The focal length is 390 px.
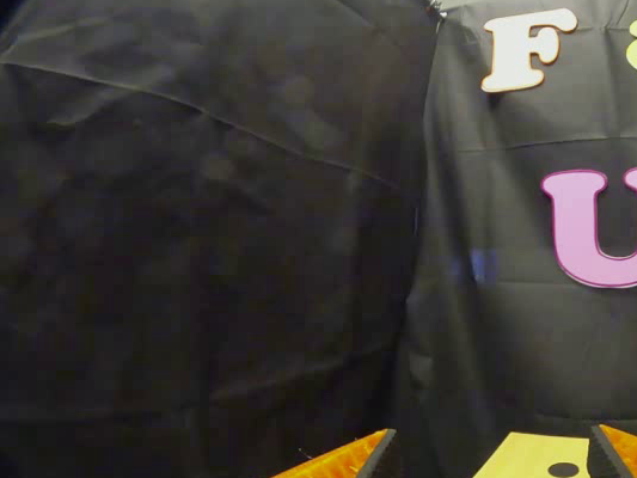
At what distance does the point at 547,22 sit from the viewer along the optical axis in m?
0.78

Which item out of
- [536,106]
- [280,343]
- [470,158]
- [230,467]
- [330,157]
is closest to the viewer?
[230,467]

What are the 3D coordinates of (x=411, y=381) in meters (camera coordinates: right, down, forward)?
(0.204, 0.398, 0.855)

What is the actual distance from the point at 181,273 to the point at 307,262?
0.781ft

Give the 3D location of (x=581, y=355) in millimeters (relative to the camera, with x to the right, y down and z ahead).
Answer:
(541, 297, 632)

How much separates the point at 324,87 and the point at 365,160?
19.5 cm

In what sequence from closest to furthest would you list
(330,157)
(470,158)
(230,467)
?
1. (230,467)
2. (330,157)
3. (470,158)

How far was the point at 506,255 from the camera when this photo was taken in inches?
31.41

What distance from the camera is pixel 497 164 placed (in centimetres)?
84.3

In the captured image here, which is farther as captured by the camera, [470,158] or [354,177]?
[470,158]

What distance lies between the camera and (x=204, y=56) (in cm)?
44.0

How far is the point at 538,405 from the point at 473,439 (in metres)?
0.23

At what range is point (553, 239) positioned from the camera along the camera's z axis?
2.337 feet

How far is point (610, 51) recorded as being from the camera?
0.64 m

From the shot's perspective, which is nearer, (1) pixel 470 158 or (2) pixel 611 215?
(2) pixel 611 215

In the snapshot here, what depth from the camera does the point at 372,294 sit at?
0.76 metres

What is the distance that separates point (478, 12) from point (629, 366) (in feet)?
4.12

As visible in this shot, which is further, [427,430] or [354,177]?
[427,430]

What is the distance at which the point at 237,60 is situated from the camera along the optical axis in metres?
0.49

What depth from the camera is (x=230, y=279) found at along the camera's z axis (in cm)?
48.9

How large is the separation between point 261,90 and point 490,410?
93.3 cm

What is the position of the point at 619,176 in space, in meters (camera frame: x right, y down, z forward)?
(0.618, -0.166, 0.604)
